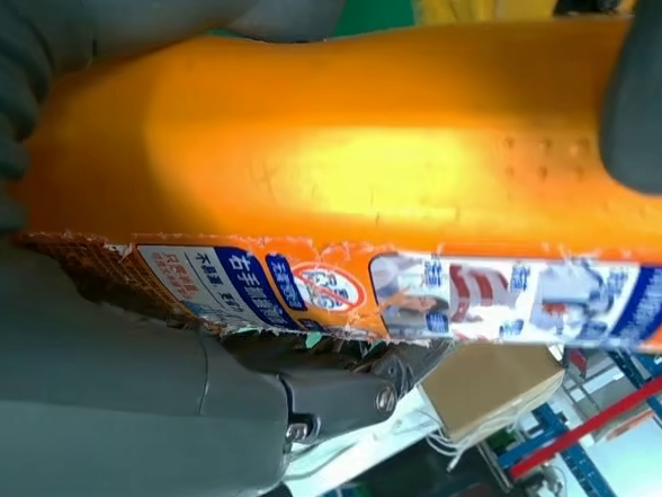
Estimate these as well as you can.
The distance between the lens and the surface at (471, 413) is 0.718 m.
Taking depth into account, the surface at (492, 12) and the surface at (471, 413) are 0.589 m apart.
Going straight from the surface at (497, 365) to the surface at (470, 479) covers 1.233 m.
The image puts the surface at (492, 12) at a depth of 0.296 m.
